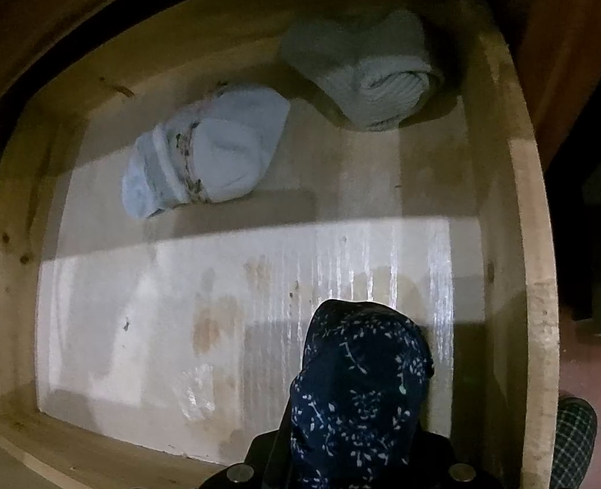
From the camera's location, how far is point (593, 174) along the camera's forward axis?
0.238m

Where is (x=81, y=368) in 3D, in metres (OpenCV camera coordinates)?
(-0.166, 0.081, 0.218)

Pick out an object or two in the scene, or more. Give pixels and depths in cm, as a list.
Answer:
- open wooden drawer (535, 291): 8.4 cm

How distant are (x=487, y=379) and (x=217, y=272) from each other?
14.8 centimetres

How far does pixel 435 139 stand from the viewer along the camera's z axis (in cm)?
17.3

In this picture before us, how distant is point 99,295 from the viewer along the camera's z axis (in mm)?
225

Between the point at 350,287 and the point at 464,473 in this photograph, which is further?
the point at 350,287

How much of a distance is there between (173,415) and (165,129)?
169 millimetres

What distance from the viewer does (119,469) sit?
15.1 centimetres

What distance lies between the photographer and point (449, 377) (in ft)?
0.463

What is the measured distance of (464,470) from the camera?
68 millimetres

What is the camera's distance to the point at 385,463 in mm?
72

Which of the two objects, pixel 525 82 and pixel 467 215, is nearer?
pixel 525 82

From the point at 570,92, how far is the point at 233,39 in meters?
0.218

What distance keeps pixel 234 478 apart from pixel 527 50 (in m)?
0.168

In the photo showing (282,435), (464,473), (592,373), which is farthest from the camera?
(592,373)

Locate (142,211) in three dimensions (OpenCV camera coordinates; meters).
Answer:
(-0.105, -0.026, 0.223)

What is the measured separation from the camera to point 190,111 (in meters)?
0.198
